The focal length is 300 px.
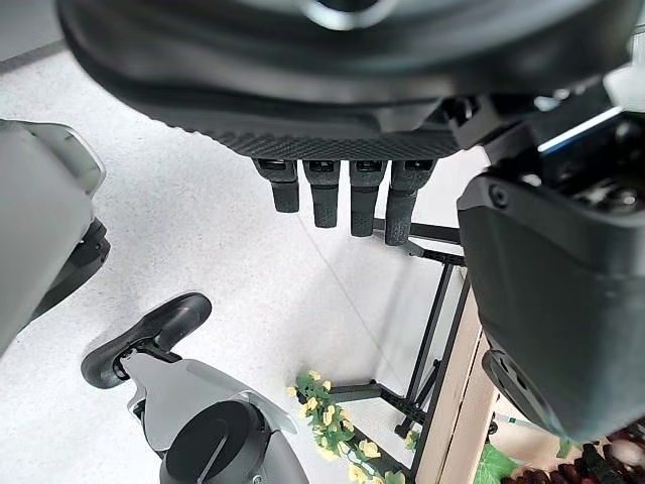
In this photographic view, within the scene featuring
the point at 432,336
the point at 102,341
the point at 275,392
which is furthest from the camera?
the point at 432,336

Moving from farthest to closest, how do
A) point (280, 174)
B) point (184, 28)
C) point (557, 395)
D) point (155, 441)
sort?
point (155, 441) > point (280, 174) > point (557, 395) > point (184, 28)

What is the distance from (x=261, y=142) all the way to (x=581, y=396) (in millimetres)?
91

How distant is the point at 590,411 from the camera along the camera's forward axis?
0.061 metres

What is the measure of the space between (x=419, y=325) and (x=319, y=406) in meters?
0.519

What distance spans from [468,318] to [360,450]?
31.0 cm

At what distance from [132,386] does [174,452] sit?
360mm

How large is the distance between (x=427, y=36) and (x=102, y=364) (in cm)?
62.6

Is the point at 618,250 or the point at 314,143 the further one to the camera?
the point at 314,143

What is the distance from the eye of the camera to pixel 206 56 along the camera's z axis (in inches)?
1.75

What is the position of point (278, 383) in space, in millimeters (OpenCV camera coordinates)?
(-131, 288, 666)

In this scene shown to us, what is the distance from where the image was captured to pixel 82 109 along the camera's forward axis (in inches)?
17.01

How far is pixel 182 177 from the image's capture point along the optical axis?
52.4cm

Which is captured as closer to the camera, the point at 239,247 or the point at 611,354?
the point at 611,354

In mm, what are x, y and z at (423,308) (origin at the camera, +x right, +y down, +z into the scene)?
(296, 198, 1071)

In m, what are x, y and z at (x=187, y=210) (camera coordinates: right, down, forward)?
(-0.264, -0.072, 0.536)

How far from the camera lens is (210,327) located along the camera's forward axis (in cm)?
58.1

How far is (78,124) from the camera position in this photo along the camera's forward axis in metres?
0.431

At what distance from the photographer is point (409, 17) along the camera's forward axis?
0.131 ft

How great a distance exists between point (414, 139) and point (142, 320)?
58.7cm

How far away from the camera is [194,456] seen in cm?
25.0

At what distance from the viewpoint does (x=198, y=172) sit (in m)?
0.536

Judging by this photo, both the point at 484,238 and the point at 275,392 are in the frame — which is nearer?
the point at 484,238
